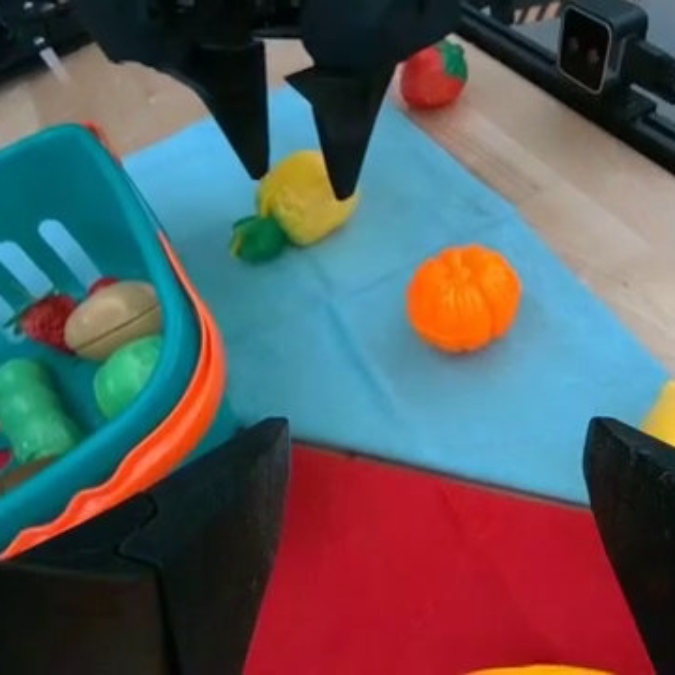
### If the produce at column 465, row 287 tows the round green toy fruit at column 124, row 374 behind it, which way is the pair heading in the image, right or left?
Right

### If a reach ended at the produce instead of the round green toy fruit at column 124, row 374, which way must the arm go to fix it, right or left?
Left

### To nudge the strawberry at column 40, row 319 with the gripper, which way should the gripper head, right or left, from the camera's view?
Left

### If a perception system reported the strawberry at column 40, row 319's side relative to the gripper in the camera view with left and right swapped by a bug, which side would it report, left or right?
Right

